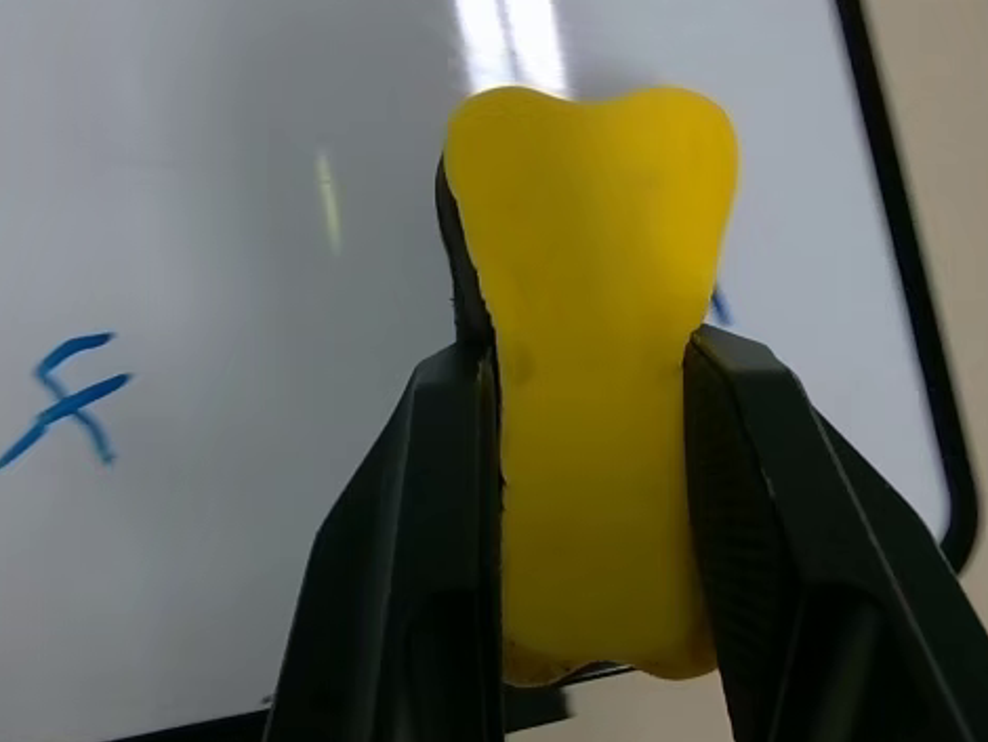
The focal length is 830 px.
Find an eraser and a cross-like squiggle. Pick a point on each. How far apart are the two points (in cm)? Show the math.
Eraser: at (598, 356), depth ~ 9.2 cm
Cross-like squiggle: at (59, 404), depth ~ 13.6 cm
Gap in the image plane ~ 8.5 cm
Depth gap = 13.6 - 9.2 = 4.4 cm
Straight-line distance = sqrt(gap in the image plane**2 + depth gap**2) = sqrt(8.5**2 + 4.4**2) = 9.6 cm
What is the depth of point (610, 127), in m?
0.095
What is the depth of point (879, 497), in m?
0.068
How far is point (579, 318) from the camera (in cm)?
9.2
